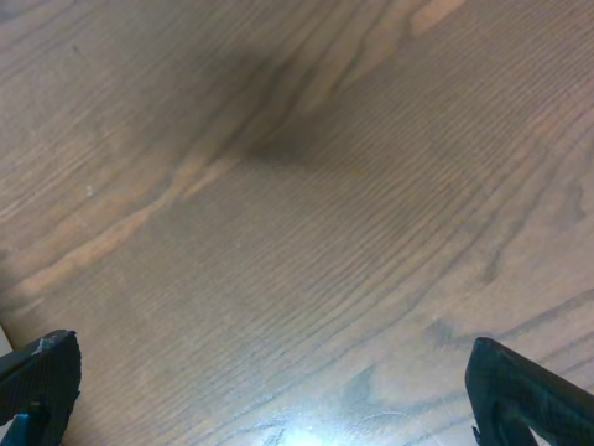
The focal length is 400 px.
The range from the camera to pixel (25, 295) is 31.2 centimetres.
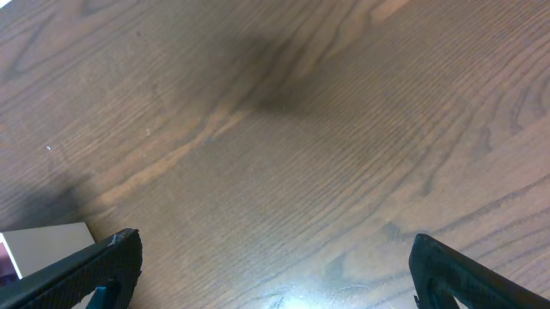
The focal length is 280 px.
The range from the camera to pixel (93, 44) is 36.3 centimetres.
